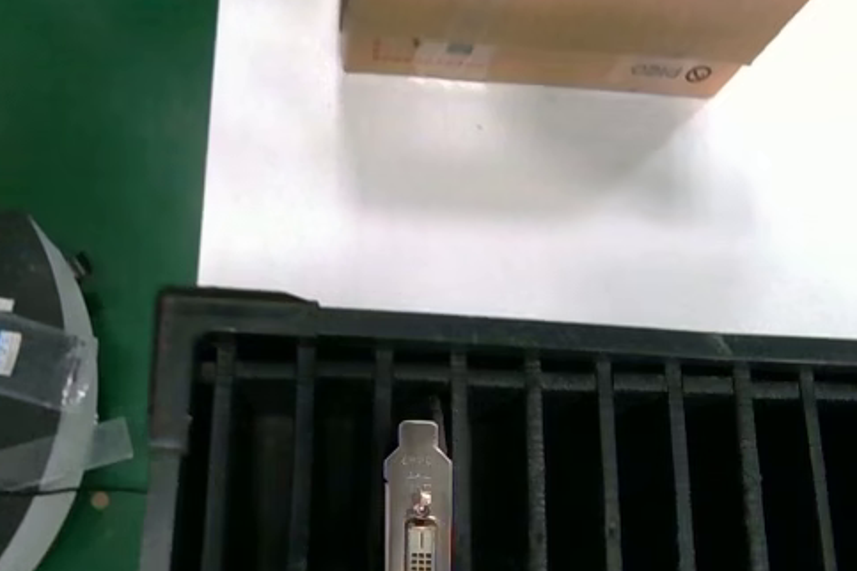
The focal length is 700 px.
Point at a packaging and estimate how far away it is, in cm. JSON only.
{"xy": [613, 7], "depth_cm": 46.5}
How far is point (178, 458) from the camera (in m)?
0.313
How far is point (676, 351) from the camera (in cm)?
34.9
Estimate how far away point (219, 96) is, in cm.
51.5
